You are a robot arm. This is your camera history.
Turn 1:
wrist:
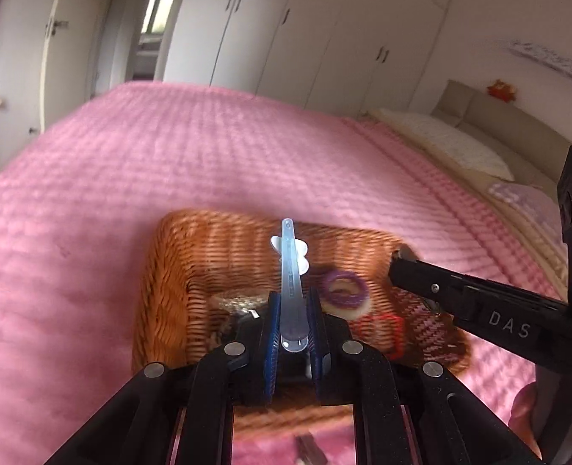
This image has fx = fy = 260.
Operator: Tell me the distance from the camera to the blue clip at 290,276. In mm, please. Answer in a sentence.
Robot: The estimated depth of the blue clip at 290,276 from the camera is 130 millimetres.
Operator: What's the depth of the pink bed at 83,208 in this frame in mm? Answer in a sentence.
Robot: The estimated depth of the pink bed at 83,208 from the camera is 258 millimetres.
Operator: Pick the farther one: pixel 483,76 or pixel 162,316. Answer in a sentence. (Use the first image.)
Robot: Of pixel 483,76 and pixel 162,316, the more remote from the camera is pixel 483,76.
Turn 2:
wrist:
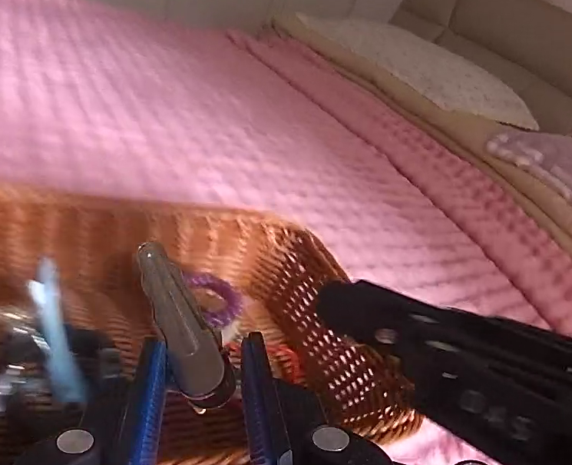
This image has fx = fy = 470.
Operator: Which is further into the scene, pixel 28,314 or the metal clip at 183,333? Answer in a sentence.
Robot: In this photo, of pixel 28,314 and the metal clip at 183,333, the more distant one is pixel 28,314.
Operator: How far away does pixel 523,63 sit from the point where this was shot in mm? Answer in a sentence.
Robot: From where the picture was taken, pixel 523,63 is about 1405 millimetres away.
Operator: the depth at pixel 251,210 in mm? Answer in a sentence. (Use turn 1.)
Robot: Seen from the camera, pixel 251,210 lies at a depth of 363 millimetres.
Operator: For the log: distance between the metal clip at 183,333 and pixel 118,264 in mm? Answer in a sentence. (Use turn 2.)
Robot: The distance separating the metal clip at 183,333 and pixel 118,264 is roughly 191 millimetres.
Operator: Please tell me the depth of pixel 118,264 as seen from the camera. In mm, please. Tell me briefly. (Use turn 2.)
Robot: Measured from the camera, pixel 118,264 is 298 millimetres away.
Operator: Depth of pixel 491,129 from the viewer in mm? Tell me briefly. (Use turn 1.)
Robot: The distance from the camera to pixel 491,129 is 1127 millimetres.
